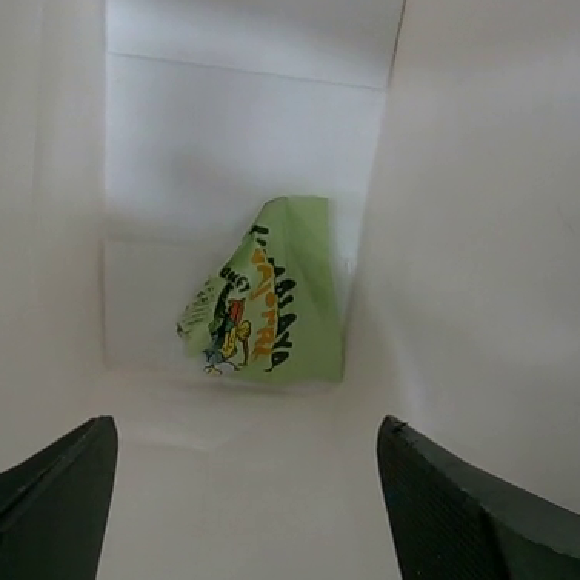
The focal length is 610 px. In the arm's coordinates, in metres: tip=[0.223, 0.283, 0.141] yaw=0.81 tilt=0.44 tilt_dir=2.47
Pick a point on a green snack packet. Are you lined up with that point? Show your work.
Green snack packet: pixel (268, 314)
Going straight down, the gripper lands at: (258, 269)
Gap right in the image ≈ 0.005 m
Gap up in the image ≈ -0.021 m
Image right, in the arm's axes = (cos(yaw), sin(yaw)) = (cos(0.81), sin(0.81)) = (0.689, 0.724)
Image up, in the arm's axes = (-sin(yaw), cos(yaw)) = (-0.724, 0.689)
Move = gap right · image right + gap up · image up = 0.005 · (0.689, 0.724) + (-0.021) · (-0.724, 0.689) = (0.019, -0.011) m
New position = tip + move = (0.223, 0.283) + (0.019, -0.011) = (0.242, 0.272) m
Length of the move = √(0.019² + (-0.011)²) = 0.022 m
Lined up (within 0.02 m)? 0.022 ≥ 0.02, so no
